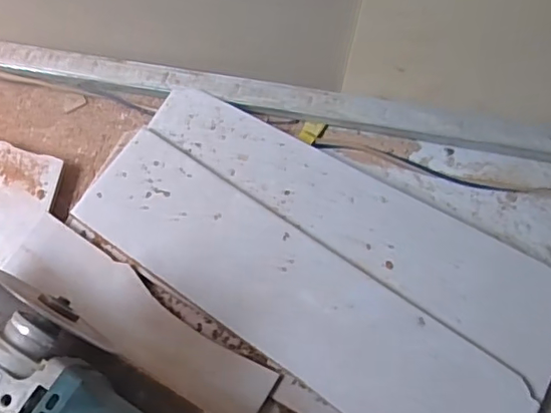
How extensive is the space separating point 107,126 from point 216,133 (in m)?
0.114

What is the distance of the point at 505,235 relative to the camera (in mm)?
521

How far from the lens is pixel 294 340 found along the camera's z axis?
18.00 inches

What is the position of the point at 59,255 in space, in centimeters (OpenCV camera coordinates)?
(-18.7, 4.2, 47.8)

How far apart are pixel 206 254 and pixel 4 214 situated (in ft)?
0.614

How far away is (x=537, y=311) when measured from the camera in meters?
0.475

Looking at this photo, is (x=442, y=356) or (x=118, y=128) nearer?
(x=442, y=356)

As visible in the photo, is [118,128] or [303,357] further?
[118,128]

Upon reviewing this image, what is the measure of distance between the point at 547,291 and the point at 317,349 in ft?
0.649

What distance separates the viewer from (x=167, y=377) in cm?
45.2

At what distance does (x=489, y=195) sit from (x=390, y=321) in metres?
0.164

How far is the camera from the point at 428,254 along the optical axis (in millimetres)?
487

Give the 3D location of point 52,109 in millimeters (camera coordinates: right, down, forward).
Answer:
(-221, -96, 550)

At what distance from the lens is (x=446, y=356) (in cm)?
45.4

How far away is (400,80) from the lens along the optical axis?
0.532m

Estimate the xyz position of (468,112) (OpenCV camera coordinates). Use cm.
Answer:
(17.8, -8.7, 53.5)

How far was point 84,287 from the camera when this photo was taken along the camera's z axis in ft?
1.529

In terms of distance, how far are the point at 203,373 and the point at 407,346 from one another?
0.543 feet

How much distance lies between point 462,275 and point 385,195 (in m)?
0.092

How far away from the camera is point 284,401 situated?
18.02 inches

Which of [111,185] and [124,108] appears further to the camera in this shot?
[124,108]
